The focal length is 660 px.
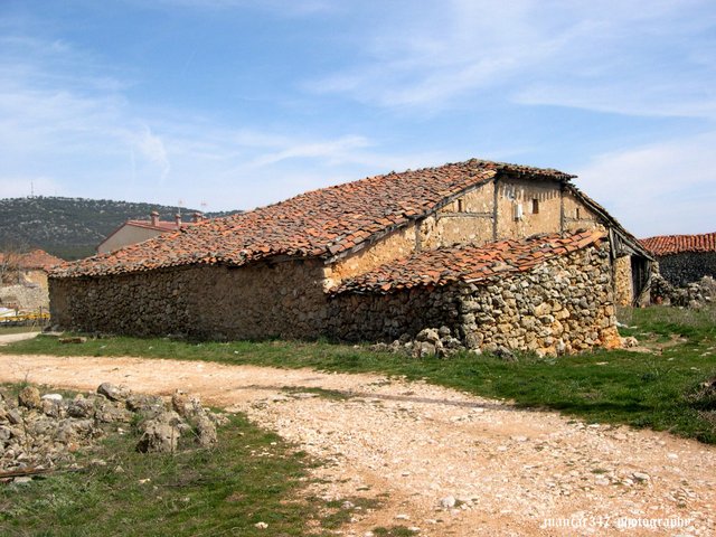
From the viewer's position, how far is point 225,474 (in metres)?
6.06

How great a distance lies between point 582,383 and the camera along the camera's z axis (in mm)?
8797

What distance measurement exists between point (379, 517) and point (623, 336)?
37.4 ft

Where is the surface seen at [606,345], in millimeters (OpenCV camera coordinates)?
(5028, 1548, 13266)

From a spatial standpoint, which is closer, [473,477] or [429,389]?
[473,477]

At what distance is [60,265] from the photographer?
23688 millimetres

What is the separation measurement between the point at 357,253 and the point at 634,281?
622 inches

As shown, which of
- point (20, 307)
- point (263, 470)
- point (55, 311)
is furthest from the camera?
point (20, 307)

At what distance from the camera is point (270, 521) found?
496cm

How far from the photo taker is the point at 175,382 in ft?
37.0

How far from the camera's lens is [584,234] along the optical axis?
13.8 metres

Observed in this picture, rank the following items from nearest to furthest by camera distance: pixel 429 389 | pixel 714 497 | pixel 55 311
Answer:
1. pixel 714 497
2. pixel 429 389
3. pixel 55 311

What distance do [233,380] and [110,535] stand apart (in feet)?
19.9

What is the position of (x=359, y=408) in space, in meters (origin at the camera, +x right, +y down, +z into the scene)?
(0.02, 1.79, 8.39)

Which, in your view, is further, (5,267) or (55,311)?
(5,267)

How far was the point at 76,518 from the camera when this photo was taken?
5262 mm

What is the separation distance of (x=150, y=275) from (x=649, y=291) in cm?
1934

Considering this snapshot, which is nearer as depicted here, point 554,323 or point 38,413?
point 38,413

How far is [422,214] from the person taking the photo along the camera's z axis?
16562 mm

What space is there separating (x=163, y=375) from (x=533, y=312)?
701 cm

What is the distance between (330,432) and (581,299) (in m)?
7.58

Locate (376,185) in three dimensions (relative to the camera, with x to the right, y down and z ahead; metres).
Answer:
(0.60, -2.73, 21.50)

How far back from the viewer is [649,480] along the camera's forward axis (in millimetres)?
5297
